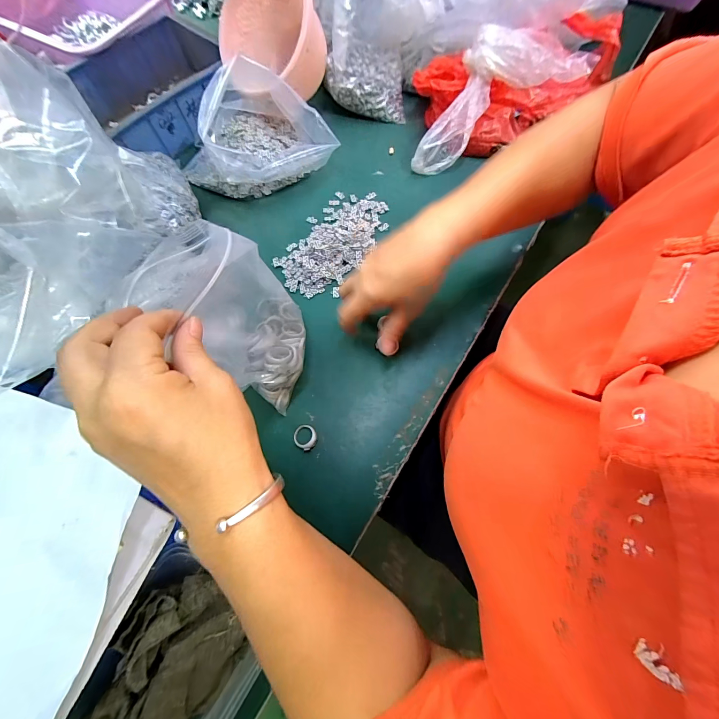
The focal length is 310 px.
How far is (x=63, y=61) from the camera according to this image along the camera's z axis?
0.475 m

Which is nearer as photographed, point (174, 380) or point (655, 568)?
point (655, 568)

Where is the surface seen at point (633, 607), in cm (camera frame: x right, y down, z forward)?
(8.8, 8.0, 9.9)

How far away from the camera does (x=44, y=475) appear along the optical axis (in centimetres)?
21.4

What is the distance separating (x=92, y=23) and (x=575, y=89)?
34.47 inches

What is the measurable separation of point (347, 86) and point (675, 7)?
0.528 metres

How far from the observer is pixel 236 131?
0.436 metres

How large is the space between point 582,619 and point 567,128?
1.070 feet

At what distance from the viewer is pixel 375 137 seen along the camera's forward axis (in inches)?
18.81

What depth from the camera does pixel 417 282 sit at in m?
0.268

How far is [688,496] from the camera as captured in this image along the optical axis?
0.313ft

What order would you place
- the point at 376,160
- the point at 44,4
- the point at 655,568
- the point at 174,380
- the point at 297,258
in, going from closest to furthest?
the point at 655,568 < the point at 174,380 < the point at 297,258 < the point at 376,160 < the point at 44,4

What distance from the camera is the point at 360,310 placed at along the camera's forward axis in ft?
0.977

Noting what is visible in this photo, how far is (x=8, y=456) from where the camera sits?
0.716 feet

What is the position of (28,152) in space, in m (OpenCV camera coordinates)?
(-0.286, -0.179, 0.268)

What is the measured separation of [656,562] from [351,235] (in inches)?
15.55

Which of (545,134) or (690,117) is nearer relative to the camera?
(690,117)

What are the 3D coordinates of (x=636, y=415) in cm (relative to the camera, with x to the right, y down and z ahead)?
(10.3, 2.1, 11.5)

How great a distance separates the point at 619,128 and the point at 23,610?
517mm

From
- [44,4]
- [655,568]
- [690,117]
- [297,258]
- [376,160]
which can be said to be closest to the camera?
[655,568]

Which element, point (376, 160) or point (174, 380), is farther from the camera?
point (376, 160)

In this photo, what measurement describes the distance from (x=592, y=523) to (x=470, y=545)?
0.072 metres

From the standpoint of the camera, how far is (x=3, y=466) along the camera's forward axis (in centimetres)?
21.7
